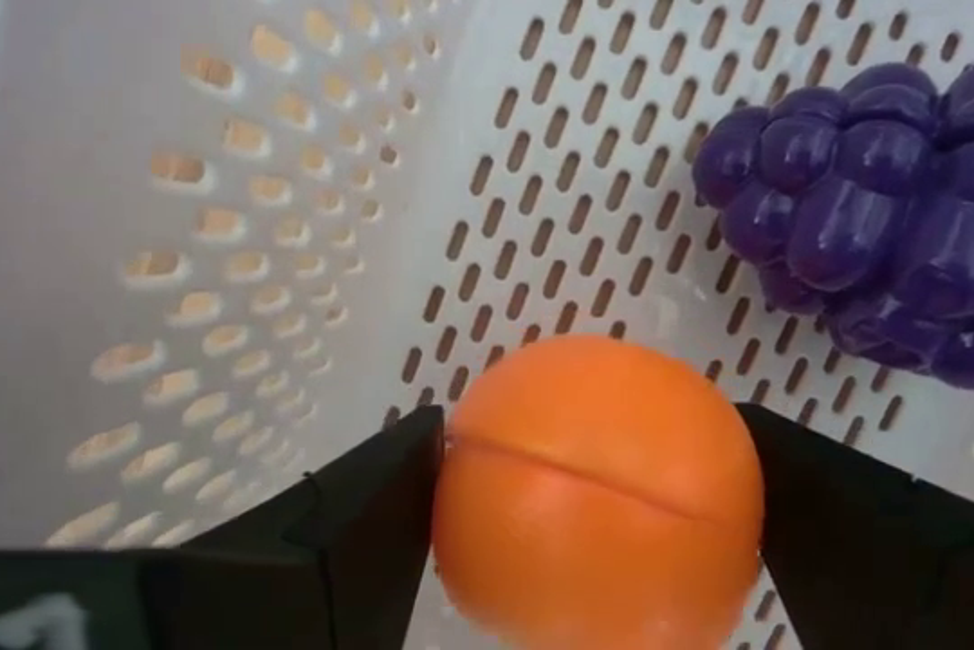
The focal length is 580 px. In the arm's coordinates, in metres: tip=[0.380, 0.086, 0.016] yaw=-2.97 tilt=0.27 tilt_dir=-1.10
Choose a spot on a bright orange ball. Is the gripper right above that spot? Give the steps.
Bright orange ball: pixel (594, 501)
Spot straight below the gripper: (585, 424)
Offset right in the image ~ 0.000 m
Offset up in the image ~ 0.000 m
Image right, in the arm's axes = (cos(yaw), sin(yaw)) = (cos(-2.97), sin(-2.97)) = (-0.985, -0.171)
Image up, in the arm's axes = (-sin(yaw), cos(yaw)) = (0.171, -0.985)
Move = offset right * image right + offset up * image up = 0.000 * (-0.985, -0.171) + 0.000 * (0.171, -0.985) = (0.000, 0.000) m
New position = tip + move = (0.380, 0.086) + (0.000, 0.000) = (0.380, 0.086) m
Distance to move = sqrt(0.000**2 + 0.000**2) = 0.000 m
Lined up (within 0.02 m)? 0.000 < 0.02, so yes
